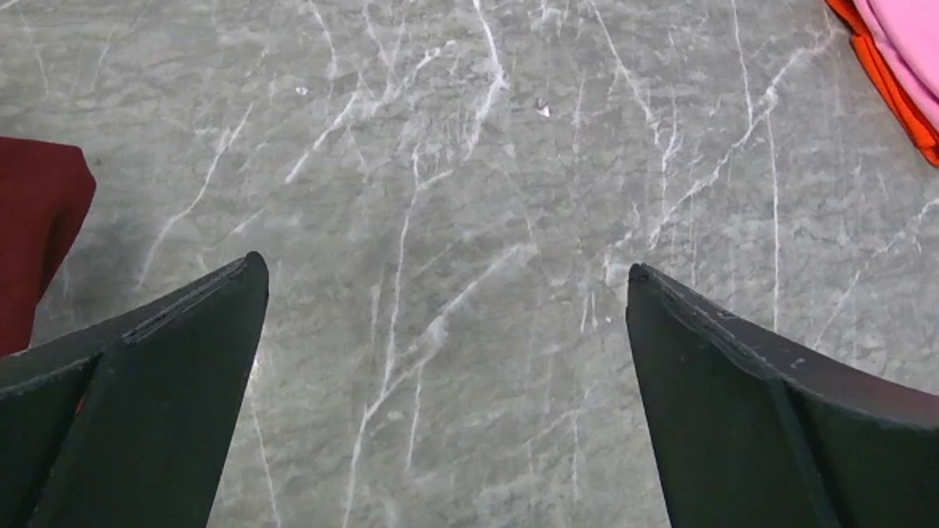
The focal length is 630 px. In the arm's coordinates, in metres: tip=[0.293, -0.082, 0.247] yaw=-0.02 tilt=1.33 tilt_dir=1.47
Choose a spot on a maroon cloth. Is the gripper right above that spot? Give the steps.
Maroon cloth: pixel (26, 189)
Spot straight below the gripper: (327, 398)
Offset right in the image ≈ -0.134 m
Offset up in the image ≈ 0.055 m
Image right, in the arm's axes = (cos(yaw), sin(yaw)) = (cos(-0.02), sin(-0.02)) = (1.000, -0.020)
Image up, in the arm's axes = (-sin(yaw), cos(yaw)) = (0.020, 1.000)
Move = offset right · image right + offset up · image up = -0.134 · (1.000, -0.020) + 0.055 · (0.020, 1.000) = (-0.133, 0.058) m
Target = tip + move = (0.293, -0.082) + (-0.133, 0.058) = (0.160, -0.024) m
Distance to move = √((-0.133)² + 0.058²) = 0.145 m
Lined up (within 0.02 m)? 0.145 ≥ 0.02, so no
